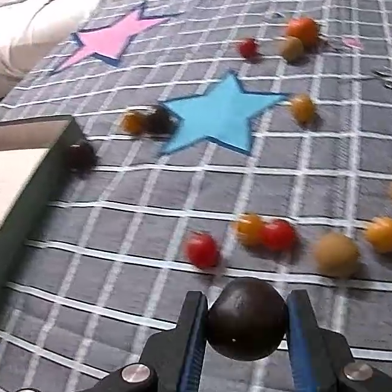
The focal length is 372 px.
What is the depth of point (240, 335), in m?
0.107
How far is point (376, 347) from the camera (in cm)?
18.6
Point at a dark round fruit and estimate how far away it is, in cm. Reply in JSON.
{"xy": [247, 326], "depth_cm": 10.6}
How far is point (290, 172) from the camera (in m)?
0.273
